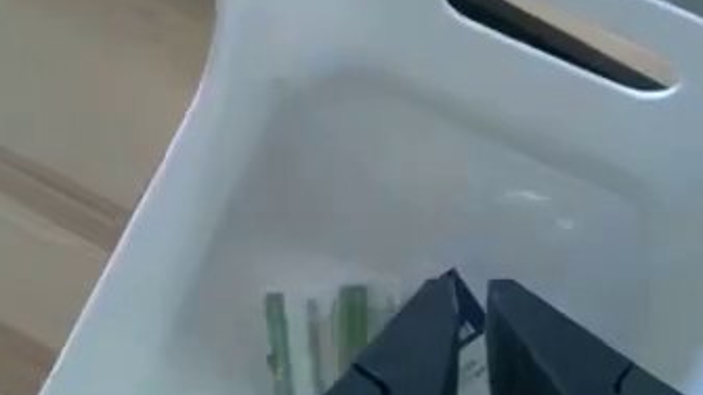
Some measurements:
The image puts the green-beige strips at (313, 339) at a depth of 186 mm.
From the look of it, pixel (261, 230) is 194 mm from the camera.
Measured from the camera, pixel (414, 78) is 192 mm away.
